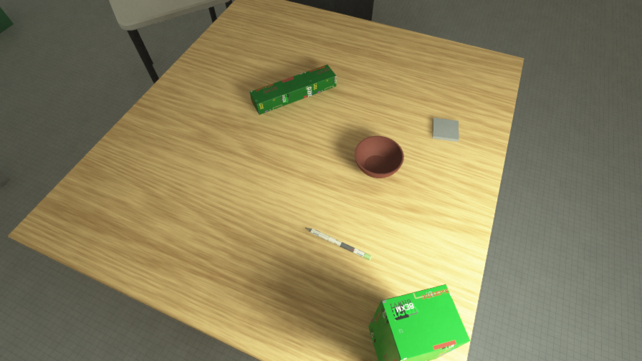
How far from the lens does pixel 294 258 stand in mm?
647

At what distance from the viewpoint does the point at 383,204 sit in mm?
705

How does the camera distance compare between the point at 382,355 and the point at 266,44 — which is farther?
the point at 266,44

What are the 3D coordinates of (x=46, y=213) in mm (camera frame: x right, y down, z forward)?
(-525, 64, 699)

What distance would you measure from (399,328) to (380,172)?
1.188 ft

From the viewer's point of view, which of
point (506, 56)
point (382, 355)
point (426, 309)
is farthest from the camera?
point (506, 56)

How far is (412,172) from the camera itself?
74.5 centimetres

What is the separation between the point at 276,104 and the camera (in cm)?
83.5

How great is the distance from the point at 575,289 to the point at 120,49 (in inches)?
91.15

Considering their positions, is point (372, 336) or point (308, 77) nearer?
point (372, 336)

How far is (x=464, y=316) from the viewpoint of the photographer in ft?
1.94

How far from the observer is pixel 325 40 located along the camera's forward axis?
38.53 inches

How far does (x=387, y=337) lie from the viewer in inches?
18.00

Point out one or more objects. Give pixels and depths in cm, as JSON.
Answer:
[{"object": "box", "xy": [293, 89], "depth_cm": 83.0}, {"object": "bowl", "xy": [378, 156], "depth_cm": 76.3}, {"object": "tile", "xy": [445, 130], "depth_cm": 79.5}]

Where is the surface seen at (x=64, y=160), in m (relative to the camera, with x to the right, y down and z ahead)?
(-1.087, -0.087, 1.553)

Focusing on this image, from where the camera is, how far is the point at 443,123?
80.6cm

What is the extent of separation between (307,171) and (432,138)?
282 mm

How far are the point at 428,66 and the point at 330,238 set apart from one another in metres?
0.54
